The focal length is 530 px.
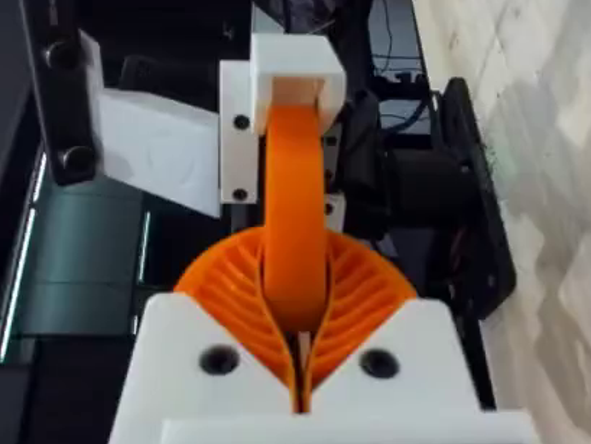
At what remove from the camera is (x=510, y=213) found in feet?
1.216

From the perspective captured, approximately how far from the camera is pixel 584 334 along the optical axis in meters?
0.285

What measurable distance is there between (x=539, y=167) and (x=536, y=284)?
2.89 inches

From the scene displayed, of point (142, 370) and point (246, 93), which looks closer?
point (142, 370)

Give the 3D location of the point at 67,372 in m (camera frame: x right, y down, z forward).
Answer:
(-0.661, 0.435, 1.521)

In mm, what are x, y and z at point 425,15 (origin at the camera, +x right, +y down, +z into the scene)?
(142, -227, 580)

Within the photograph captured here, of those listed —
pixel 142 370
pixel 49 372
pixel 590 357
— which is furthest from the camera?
pixel 49 372

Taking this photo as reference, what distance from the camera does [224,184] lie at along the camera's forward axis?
27.2 centimetres

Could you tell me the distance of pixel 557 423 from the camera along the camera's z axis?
0.309 meters

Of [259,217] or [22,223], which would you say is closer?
[259,217]

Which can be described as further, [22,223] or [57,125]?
[22,223]

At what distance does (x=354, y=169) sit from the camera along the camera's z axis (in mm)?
356

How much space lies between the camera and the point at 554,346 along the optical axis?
31.3cm

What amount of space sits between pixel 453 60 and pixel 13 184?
110.53 inches

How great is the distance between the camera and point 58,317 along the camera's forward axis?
3.732m

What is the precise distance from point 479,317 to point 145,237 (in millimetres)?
3920

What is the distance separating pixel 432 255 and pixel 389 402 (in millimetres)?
384

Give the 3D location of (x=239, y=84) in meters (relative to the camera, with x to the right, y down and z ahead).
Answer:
(-0.027, -0.064, 0.246)

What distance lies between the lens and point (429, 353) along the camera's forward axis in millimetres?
133

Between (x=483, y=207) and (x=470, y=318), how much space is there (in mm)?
90

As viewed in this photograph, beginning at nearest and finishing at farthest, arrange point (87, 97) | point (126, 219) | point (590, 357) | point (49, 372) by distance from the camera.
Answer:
point (590, 357), point (87, 97), point (49, 372), point (126, 219)

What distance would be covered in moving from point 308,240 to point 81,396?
155.0 cm

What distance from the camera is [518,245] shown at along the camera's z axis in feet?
1.182
